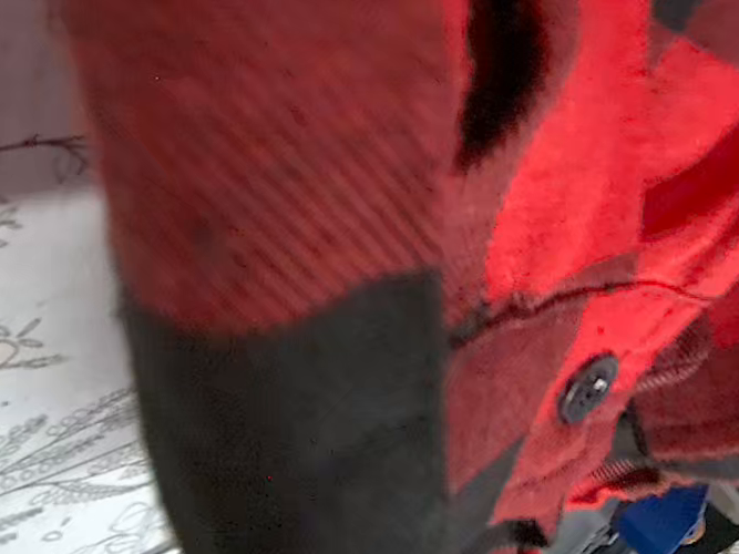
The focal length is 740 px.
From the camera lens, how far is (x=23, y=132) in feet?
0.29

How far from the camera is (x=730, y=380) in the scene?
169mm

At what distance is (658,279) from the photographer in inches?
4.39

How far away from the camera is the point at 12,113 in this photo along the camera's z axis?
86 millimetres

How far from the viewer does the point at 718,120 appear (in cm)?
9.8

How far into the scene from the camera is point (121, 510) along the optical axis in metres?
0.17

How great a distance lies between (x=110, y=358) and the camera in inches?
5.10

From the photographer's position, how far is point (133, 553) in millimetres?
184
